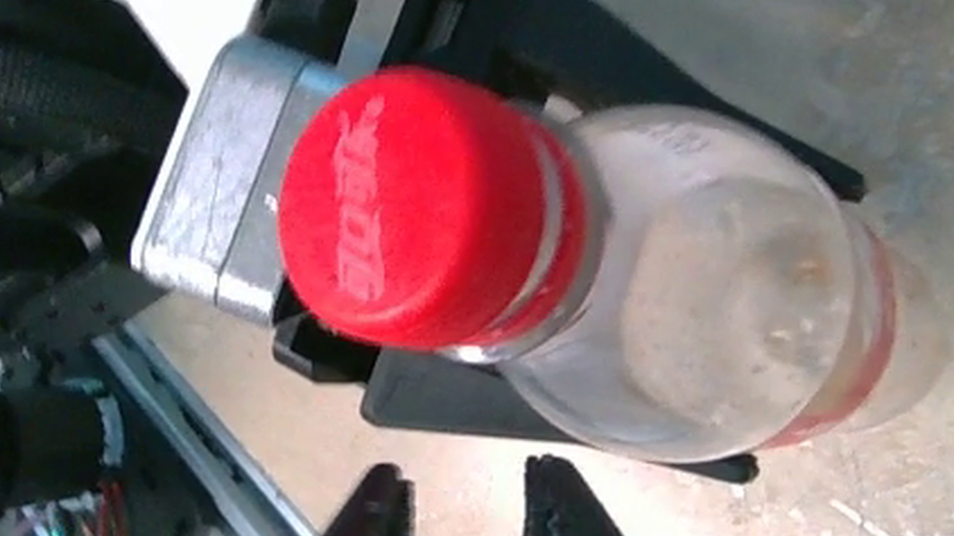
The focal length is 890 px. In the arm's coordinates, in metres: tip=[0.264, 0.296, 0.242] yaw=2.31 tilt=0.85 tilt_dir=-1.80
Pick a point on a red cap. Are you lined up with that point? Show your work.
Red cap: at (405, 204)
Where the gripper would land, going straight down: (635, 467)
Error right in the image ≈ 0.003 m
Error up in the image ≈ 0.031 m
Image right, in the arm's axes = (cos(yaw), sin(yaw)) = (cos(2.31), sin(2.31)) = (-0.674, 0.739)
Image up, in the arm's axes = (-sin(yaw), cos(yaw)) = (-0.739, -0.674)
Move = error right · image right + error up · image up = 0.003 · (-0.674, 0.739) + 0.031 · (-0.739, -0.674) = (-0.025, -0.019) m
New position = tip + move = (0.264, 0.296) + (-0.025, -0.019) = (0.239, 0.277) m
Length of the move = √((-0.025)² + (-0.019)²) = 0.031 m
Lined up (within 0.02 m)? 0.031 ≥ 0.02, so no
